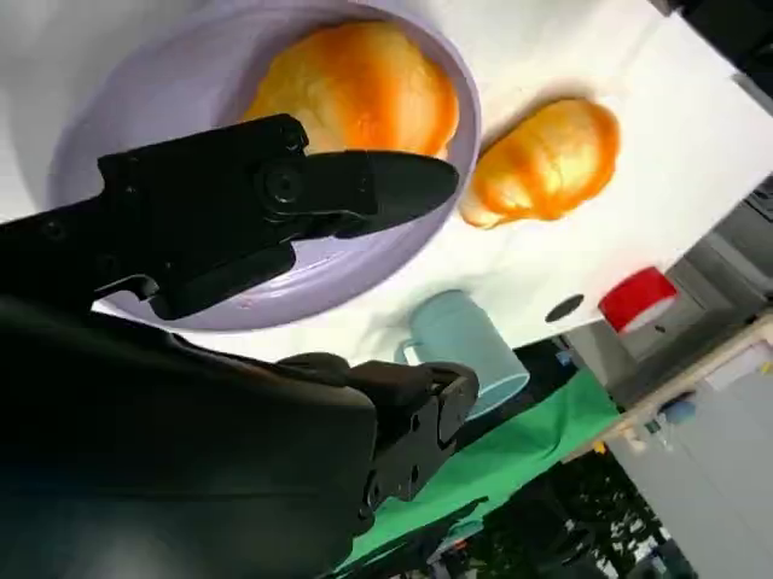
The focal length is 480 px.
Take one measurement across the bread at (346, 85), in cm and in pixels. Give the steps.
Physical size: about 7.9 cm
Edges: (258, 83), (454, 89)
Apparent size = sqrt((454 - 258)^2 + (89 - 83)^2) = 196 px
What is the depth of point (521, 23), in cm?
23.0
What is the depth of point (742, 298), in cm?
178.6
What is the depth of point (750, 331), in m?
1.64
